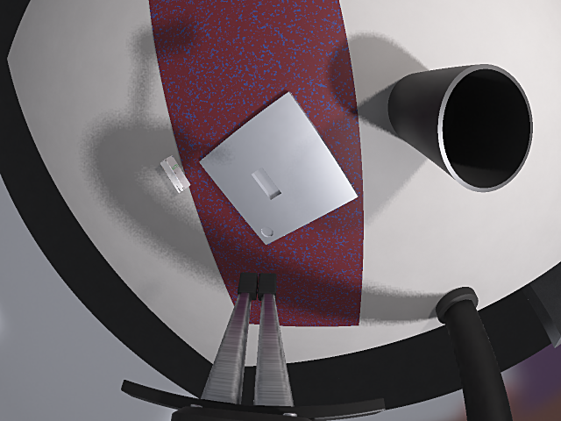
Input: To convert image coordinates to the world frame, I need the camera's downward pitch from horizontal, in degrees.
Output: approx. 60 degrees
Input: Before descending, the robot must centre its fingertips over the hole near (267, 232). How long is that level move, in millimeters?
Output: approx. 96 millimeters
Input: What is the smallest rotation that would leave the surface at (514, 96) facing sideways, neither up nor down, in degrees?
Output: approx. 0 degrees
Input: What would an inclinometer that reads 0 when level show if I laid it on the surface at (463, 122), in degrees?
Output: approx. 90 degrees
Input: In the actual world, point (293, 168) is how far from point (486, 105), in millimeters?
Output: approx. 230 millimeters
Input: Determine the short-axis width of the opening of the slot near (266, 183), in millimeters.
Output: approx. 18 millimeters
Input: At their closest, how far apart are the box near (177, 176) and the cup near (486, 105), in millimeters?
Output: approx. 286 millimeters
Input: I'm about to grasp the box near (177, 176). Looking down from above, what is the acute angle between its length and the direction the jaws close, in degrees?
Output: approx. 61 degrees
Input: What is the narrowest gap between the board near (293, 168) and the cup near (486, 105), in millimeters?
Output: approx. 81 millimeters
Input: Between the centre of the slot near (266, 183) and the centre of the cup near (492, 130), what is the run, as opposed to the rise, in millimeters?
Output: approx. 219 millimeters
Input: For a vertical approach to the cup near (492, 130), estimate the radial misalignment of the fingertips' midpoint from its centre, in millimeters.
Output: approx. 179 millimeters
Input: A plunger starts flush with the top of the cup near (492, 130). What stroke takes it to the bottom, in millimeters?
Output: approx. 138 millimeters
